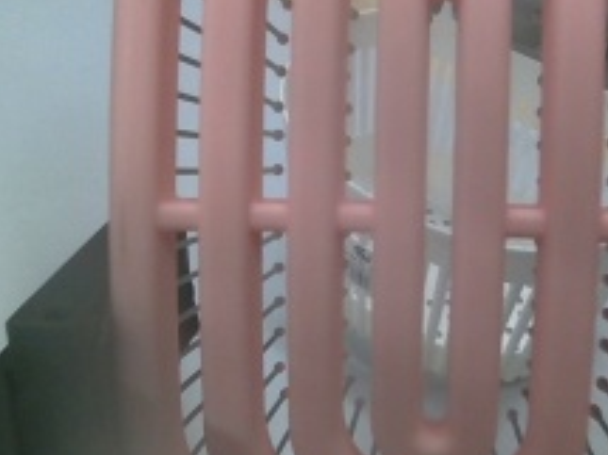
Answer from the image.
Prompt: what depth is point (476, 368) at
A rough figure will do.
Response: Maybe 6 centimetres.

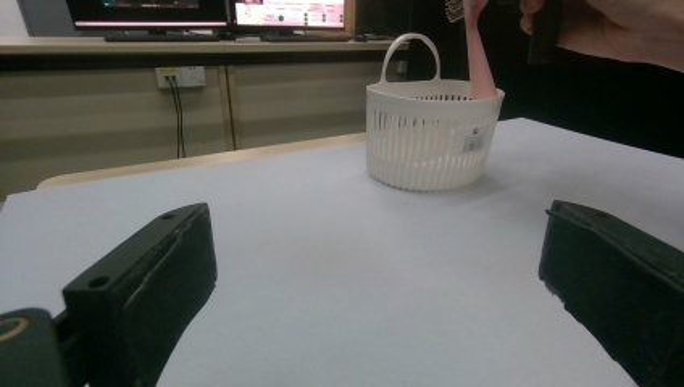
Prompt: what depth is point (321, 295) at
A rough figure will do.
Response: Maybe 24 centimetres.

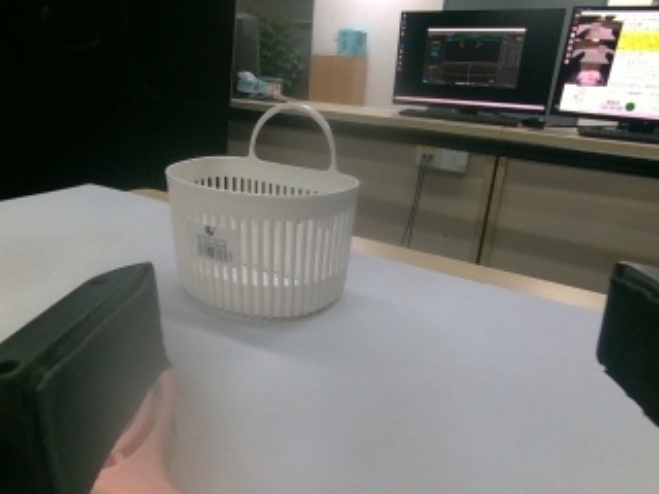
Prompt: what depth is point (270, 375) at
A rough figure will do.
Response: Maybe 28 centimetres.

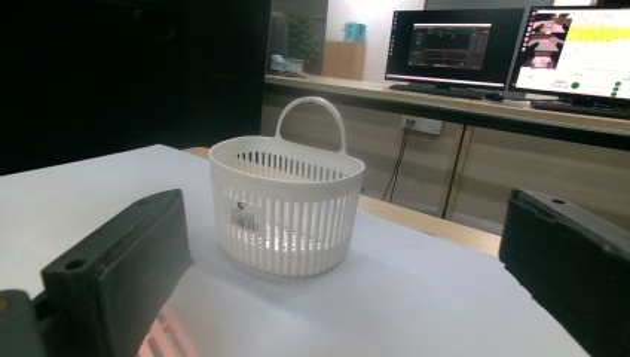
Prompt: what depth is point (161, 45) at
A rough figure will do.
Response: Maybe 151 centimetres.

